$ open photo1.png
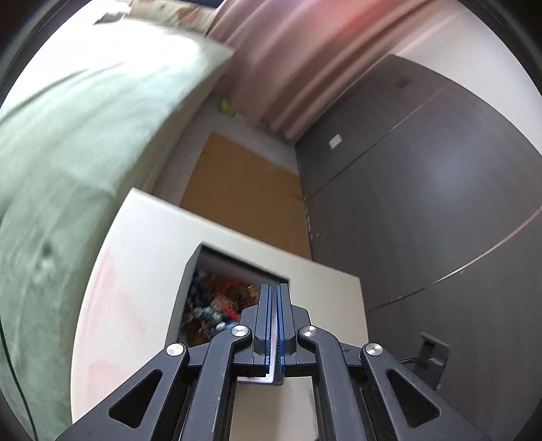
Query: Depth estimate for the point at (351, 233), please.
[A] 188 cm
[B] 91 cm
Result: [B] 91 cm
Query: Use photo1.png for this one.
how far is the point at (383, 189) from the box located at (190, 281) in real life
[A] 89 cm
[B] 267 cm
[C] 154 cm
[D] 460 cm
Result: [A] 89 cm
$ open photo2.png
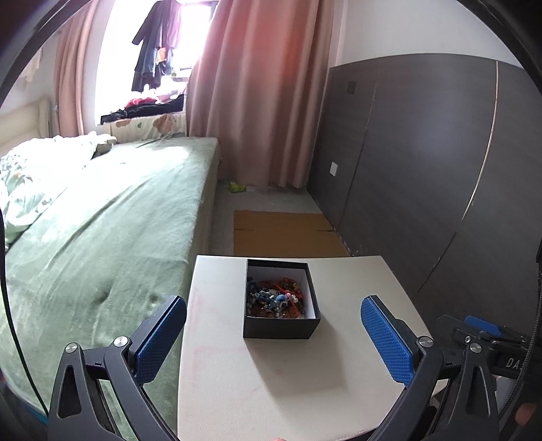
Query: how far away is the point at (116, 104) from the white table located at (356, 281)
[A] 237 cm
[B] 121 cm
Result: [A] 237 cm
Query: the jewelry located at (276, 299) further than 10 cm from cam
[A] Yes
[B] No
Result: [A] Yes
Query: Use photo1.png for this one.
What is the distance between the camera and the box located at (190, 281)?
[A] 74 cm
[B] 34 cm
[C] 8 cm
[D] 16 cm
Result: [D] 16 cm
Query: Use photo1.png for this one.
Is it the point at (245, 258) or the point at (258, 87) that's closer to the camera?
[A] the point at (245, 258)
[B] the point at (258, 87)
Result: [A] the point at (245, 258)
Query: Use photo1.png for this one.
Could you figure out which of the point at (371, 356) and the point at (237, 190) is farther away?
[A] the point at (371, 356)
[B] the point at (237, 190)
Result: [B] the point at (237, 190)
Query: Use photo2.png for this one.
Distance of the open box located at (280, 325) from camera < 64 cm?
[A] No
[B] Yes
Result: [B] Yes
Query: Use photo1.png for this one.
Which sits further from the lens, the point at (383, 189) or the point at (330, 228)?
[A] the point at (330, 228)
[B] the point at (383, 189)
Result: [A] the point at (330, 228)
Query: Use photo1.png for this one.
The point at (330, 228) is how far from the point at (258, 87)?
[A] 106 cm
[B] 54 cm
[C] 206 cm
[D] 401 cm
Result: [A] 106 cm
